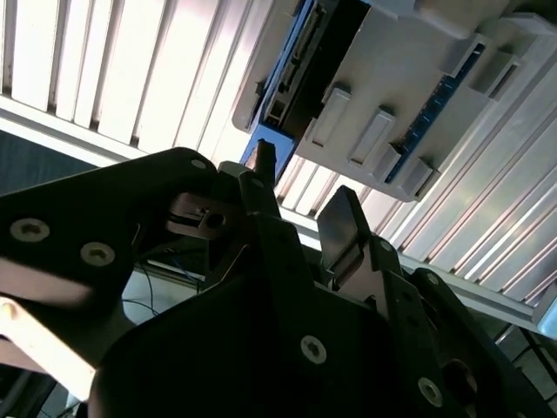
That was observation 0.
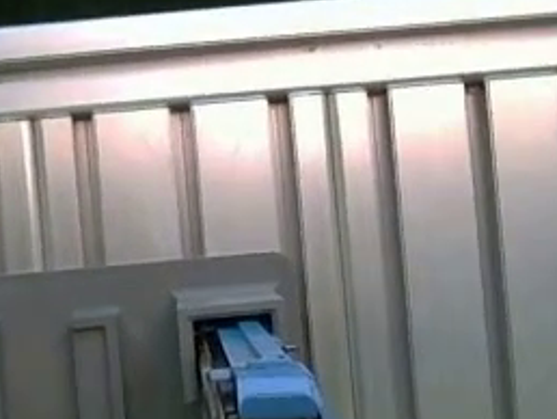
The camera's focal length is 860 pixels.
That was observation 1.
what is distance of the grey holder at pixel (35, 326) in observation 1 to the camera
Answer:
32.3 cm
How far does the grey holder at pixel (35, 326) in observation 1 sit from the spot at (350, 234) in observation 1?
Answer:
12.9 cm
